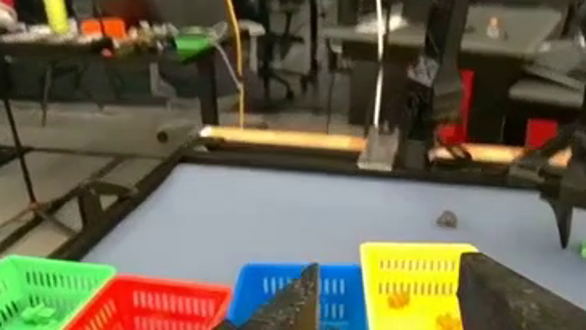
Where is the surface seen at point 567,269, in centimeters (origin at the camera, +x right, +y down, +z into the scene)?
(30.2, 11.5, 54.6)

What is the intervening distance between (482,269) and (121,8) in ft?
7.912

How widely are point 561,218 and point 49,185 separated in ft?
8.369

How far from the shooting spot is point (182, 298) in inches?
17.81

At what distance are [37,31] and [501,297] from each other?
248.1 cm

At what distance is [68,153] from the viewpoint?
9.839 ft

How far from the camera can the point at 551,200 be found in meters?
0.567

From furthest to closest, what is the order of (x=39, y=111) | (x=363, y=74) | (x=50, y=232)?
(x=39, y=111) > (x=50, y=232) > (x=363, y=74)

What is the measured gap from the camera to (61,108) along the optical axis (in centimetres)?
375.3

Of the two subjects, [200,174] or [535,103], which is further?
[535,103]

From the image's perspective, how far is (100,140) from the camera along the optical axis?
3.171 m

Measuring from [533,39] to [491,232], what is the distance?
0.627 m

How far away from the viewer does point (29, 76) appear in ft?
11.814

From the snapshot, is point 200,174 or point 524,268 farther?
point 200,174

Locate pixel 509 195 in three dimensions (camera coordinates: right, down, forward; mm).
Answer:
(305, 43, 709)

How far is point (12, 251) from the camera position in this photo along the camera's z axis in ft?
6.874

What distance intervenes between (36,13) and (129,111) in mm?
1236

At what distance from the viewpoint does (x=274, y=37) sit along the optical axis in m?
3.549

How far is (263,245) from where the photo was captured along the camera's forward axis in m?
0.608

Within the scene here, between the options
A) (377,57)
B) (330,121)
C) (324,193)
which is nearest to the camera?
(324,193)

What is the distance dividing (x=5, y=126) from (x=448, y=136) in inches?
117.01

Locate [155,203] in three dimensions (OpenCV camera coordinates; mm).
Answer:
(-182, 52, 710)

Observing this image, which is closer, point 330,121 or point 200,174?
point 200,174
